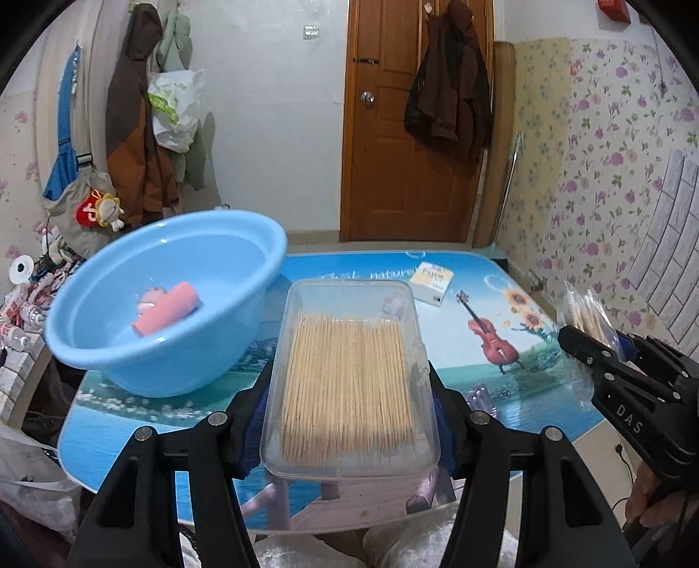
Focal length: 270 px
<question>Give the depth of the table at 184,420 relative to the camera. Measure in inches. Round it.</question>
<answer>7 inches.</answer>
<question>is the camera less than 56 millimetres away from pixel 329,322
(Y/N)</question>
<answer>N.</answer>
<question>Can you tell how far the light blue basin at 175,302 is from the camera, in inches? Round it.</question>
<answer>10 inches.</answer>
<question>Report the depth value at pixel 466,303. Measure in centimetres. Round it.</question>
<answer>32 centimetres.</answer>
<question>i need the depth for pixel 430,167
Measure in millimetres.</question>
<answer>1437 millimetres.</answer>
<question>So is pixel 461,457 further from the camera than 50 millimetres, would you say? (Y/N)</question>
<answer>Y.</answer>
